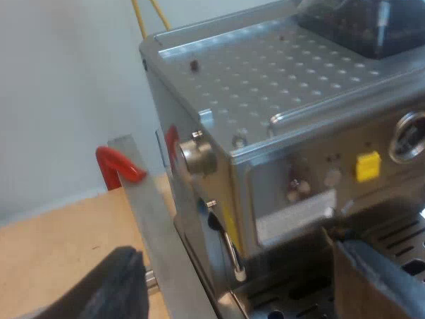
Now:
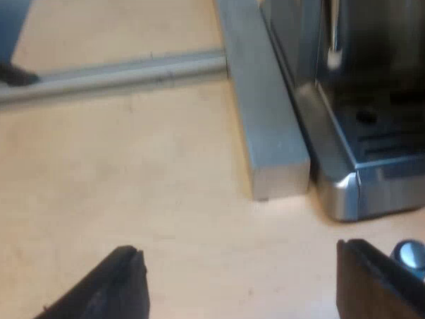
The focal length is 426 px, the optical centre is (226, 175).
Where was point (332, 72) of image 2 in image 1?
[242, 283]
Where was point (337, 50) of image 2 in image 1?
[241, 269]
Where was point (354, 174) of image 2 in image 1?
out of view
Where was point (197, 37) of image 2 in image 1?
hidden
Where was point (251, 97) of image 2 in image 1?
[183, 316]
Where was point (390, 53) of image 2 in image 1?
[281, 258]
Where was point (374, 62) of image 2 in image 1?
[271, 267]
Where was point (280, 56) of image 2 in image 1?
[199, 270]
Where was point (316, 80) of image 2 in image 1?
[232, 291]
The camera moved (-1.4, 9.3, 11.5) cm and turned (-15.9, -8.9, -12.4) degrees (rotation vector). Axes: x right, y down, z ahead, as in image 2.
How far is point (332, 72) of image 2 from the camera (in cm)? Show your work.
Same point in image 1: (242, 283)
Lens distortion: small
Without the rotation = (242, 283) rotated by (15.9, 8.9, 12.4) degrees = (297, 172)
Parallax in y = 172 - 72 = 100 px
Pixels from centre = 172 - 175 = -3 px
Depth = (focal length · move down - pixels from centre · move ahead) / parallax = (426 · 9.3 - (-3) · 11.5) / 100 = (3961.8 - (-34.5)) / 100 = 3996.3 / 100 = 40.0 cm
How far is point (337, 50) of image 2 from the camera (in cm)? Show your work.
Same point in image 1: (241, 269)
Lens distortion: small
Without the rotation = (241, 269) rotated by (15.9, 8.9, 12.4) degrees = (299, 159)
Parallax in y = 159 - 50 = 109 px
Pixels from centre = 159 - 175 = -16 px
Depth = (focal length · move down - pixels from centre · move ahead) / parallax = (426 · 9.3 - (-16) · 11.5) / 109 = (3961.8 - (-184)) / 109 = 4145.8 / 109 = 38.0 cm
